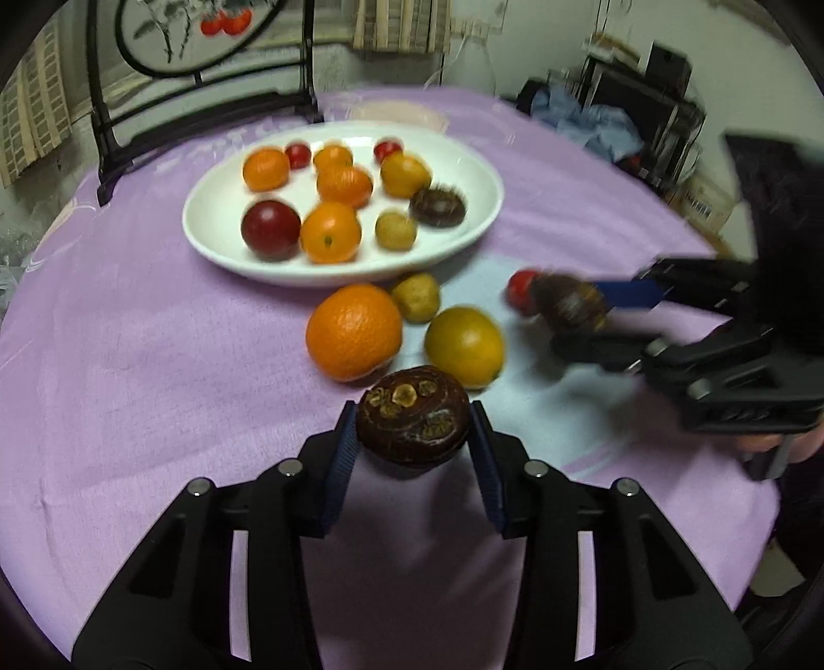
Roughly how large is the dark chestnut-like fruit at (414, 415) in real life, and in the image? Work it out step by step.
True span ≈ 4.0 cm
Edges: (359, 402), (467, 428)
Span in pixels = √((467 − 359)² + (428 − 402)²) = 111 px
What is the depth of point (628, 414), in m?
0.152
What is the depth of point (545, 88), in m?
0.880
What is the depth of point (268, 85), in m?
0.728
